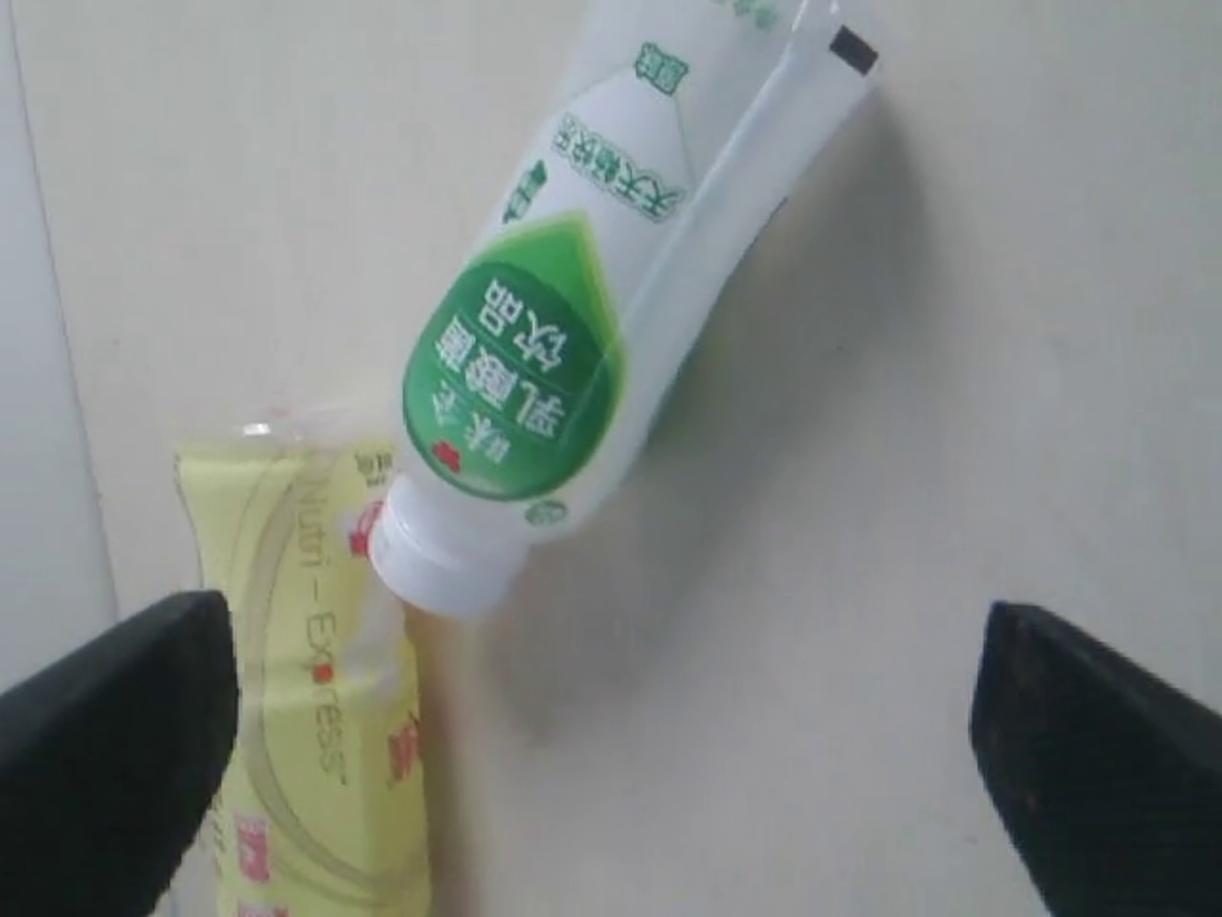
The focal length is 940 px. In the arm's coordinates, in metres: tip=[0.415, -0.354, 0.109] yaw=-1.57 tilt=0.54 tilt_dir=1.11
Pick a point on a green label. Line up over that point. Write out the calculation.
Green label: at (516, 371)
Where the gripper would land: (861, 484)
Error right in the image ~ -0.062 m
Error up in the image ~ 0.030 m
Image right, in the arm's axes = (cos(yaw), sin(yaw)) = (cos(-1.57), sin(-1.57)) = (0.001, -1.000)
Image up, in the arm's axes = (-sin(yaw), cos(yaw)) = (1.000, 0.001)
Move = error right * image right + error up * image up = -0.062 * (0.001, -1.000) + 0.030 * (1.000, 0.001) = (0.030, 0.062) m
Goal = tip + move = (0.415, -0.354) + (0.030, 0.062) = (0.445, -0.292) m
Distance to move = sqrt(0.030**2 + 0.062**2) = 0.069 m
Lined up already (within 0.02 m)? 0.069 >= 0.02, so no
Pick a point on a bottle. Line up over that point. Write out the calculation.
Bottle: at (701, 104)
Where the gripper would land: (861, 484)
Error right in the image ~ -0.020 m
Error up in the image ~ 0.083 m
Image right, in the arm's axes = (cos(yaw), sin(yaw)) = (cos(-1.57), sin(-1.57)) = (0.001, -1.000)
Image up, in the arm's axes = (-sin(yaw), cos(yaw)) = (1.000, 0.001)
Move = error right * image right + error up * image up = -0.020 * (0.001, -1.000) + 0.083 * (1.000, 0.001) = (0.083, 0.020) m
Goal = tip + move = (0.415, -0.354) + (0.083, 0.020) = (0.498, -0.334) m
Distance to move = sqrt(0.083**2 + 0.020**2) = 0.085 m
Lined up already (within 0.02 m)? 0.085 >= 0.02, so no
